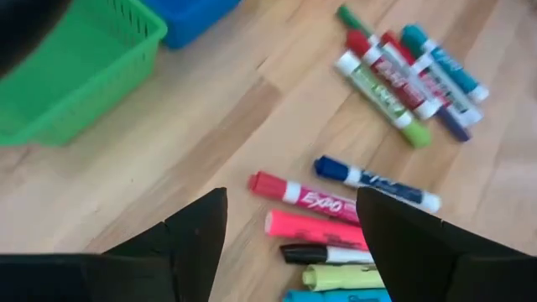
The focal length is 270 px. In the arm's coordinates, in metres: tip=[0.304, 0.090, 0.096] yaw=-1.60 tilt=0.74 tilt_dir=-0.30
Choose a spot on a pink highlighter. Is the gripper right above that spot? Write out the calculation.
Pink highlighter: at (289, 226)
Where the gripper would land: (250, 227)
Error right in the picture ≈ 0.027 m
Error up in the picture ≈ 0.000 m
Picture right, in the arm's axes = (cos(yaw), sin(yaw)) = (cos(-1.60), sin(-1.60)) = (-0.029, -1.000)
Picture up, in the arm's axes = (-sin(yaw), cos(yaw)) = (1.000, -0.029)
Move = error right × picture right + error up × picture up = 0.027 × (-0.029, -1.000) + 0.000 × (1.000, -0.029) = (-0.001, -0.027) m
Goal = tip + move = (0.304, 0.090) + (-0.001, -0.027) = (0.303, 0.063) m
Length of the move = √((-0.001)² + (-0.027)²) = 0.027 m
Lined up (within 0.02 m)? 0.027 ≥ 0.02, so no
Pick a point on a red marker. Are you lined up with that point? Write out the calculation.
Red marker: at (407, 91)
Where the gripper would land: (250, 227)
Error right in the picture ≈ 0.156 m
Error up in the picture ≈ 0.135 m
Picture right, in the arm's axes = (cos(yaw), sin(yaw)) = (cos(-1.60), sin(-1.60)) = (-0.029, -1.000)
Picture up, in the arm's axes = (-sin(yaw), cos(yaw)) = (1.000, -0.029)
Move = error right × picture right + error up × picture up = 0.156 × (-0.029, -1.000) + 0.135 × (1.000, -0.029) = (0.130, -0.160) m
Goal = tip + move = (0.304, 0.090) + (0.130, -0.160) = (0.434, -0.070) m
Length of the move = √(0.130² + (-0.160)²) = 0.206 m
Lined up (within 0.02 m)? 0.206 ≥ 0.02, so no
